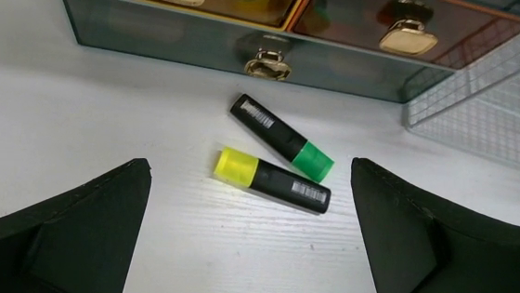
In the real world, how long is the green-capped highlighter at [282, 137]?
0.106 m
will need to grip the green-capped highlighter at [282, 137], how wide is it
0.026 m
What distance separates the yellow-capped highlighter at [273, 179] from the camera?
0.311 m
